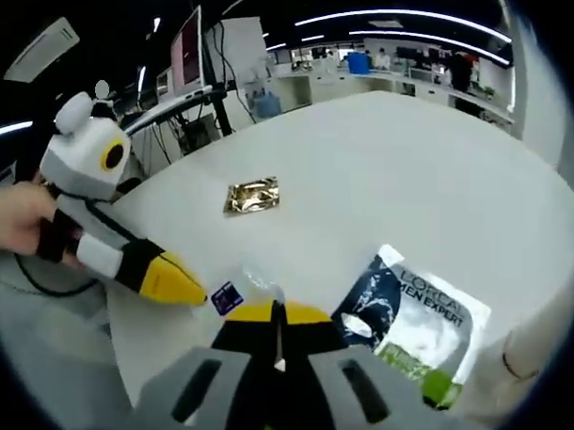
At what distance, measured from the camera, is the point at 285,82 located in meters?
2.899

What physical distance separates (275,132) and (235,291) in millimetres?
351

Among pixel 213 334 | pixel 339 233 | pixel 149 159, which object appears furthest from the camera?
pixel 149 159

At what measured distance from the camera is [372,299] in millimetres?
115

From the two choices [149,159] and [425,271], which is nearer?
[425,271]

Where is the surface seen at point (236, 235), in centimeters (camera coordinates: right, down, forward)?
(-4.8, 2.0, 18.6)

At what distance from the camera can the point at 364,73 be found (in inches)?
77.89

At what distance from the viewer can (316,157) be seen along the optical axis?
0.920 ft

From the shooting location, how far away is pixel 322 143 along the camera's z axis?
0.317m

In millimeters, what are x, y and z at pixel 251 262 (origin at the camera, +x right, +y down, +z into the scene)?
(-29, 39, 160)

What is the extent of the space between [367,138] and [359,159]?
8.7cm

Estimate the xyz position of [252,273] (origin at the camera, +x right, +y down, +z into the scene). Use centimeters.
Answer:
(-2.7, 4.6, 15.0)

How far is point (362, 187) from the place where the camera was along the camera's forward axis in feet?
0.690

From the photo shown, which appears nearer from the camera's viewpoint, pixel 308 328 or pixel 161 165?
pixel 308 328

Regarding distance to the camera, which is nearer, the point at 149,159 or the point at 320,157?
the point at 320,157

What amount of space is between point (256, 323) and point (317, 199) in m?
0.151

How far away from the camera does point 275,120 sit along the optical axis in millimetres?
475

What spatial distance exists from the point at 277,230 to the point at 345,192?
0.087 m

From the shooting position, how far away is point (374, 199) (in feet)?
0.635

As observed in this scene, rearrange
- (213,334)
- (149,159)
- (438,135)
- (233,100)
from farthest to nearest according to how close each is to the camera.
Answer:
(233,100) → (149,159) → (438,135) → (213,334)

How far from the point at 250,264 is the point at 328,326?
0.095m

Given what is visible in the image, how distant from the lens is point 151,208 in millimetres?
258

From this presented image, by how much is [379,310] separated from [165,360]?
0.158 m
